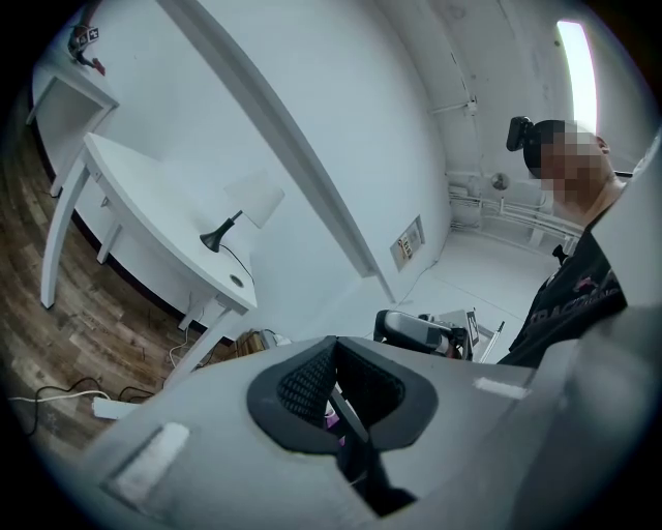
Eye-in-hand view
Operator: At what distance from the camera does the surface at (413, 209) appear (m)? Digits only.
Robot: 1.46
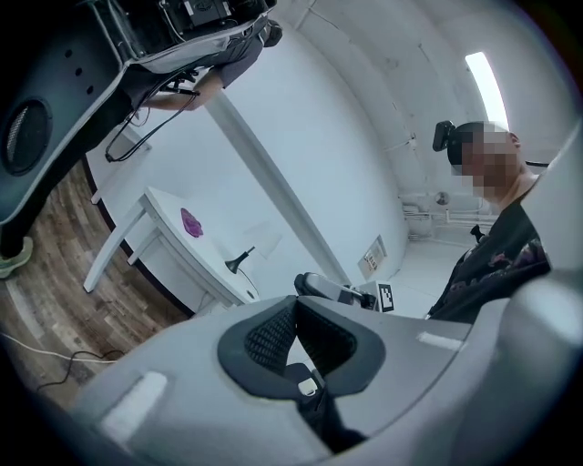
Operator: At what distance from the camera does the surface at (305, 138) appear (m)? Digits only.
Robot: 1.12
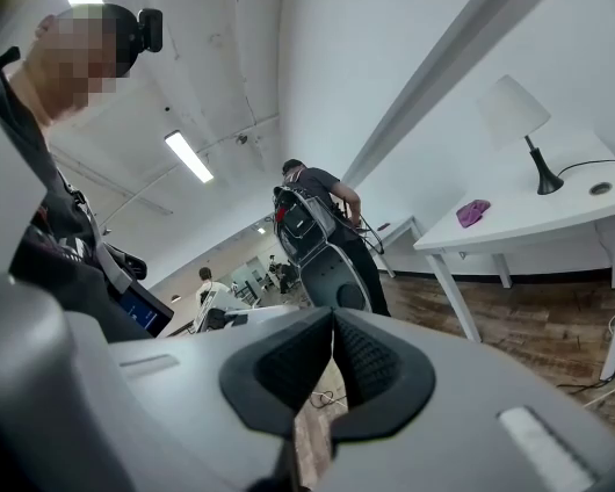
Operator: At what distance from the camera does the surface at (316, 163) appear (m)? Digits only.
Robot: 2.16
